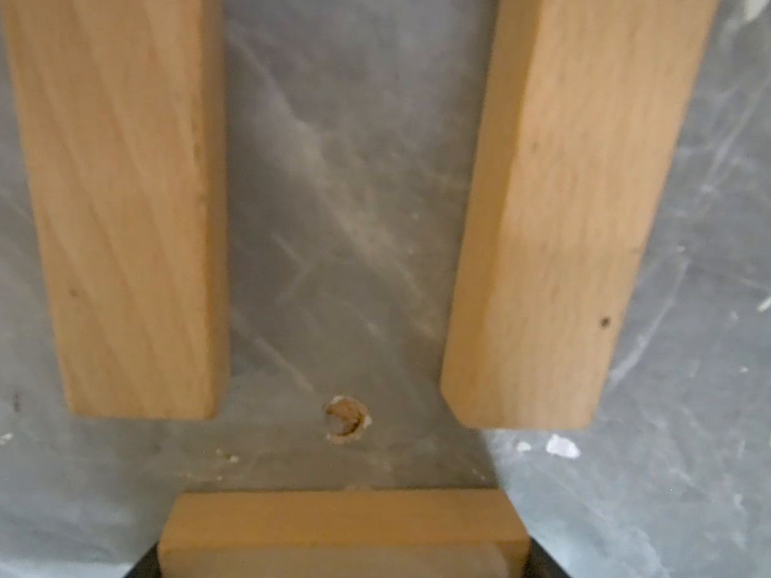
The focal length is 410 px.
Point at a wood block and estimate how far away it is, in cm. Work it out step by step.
Pixel: (404, 559)
Edge pixels: (160, 566), (527, 555)
Size in pixels = sqrt((527 - 160)**2 + (566 - 555)**2) = 367 px
True size ~ 7.3 cm
Distance = focal length * true size / size in pixels = 410 * 7.3 / 367 = 8.2 cm
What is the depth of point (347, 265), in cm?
7.9
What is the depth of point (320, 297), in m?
0.080
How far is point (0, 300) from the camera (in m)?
0.077
